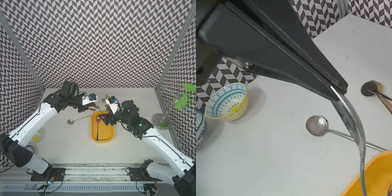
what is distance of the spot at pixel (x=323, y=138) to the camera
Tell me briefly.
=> The depth is 45.6 cm.
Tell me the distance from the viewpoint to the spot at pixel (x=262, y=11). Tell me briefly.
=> It's roughly 10.7 cm from the lens.
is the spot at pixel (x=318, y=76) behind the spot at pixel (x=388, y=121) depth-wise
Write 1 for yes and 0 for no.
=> 0
